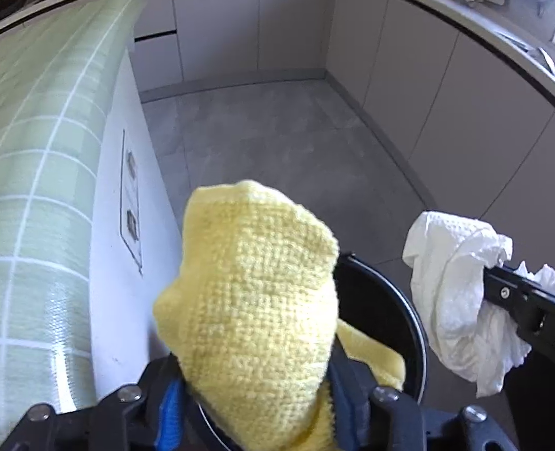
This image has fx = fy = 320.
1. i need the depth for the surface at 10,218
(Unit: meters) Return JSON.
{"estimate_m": 0.10}
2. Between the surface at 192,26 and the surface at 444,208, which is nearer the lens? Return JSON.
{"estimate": "surface at 444,208"}
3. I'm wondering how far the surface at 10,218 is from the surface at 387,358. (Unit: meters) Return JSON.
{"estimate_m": 0.16}
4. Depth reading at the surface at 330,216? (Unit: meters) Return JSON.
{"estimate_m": 1.21}
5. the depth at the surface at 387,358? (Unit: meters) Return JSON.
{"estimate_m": 0.11}
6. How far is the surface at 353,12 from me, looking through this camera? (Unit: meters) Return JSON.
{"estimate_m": 1.29}
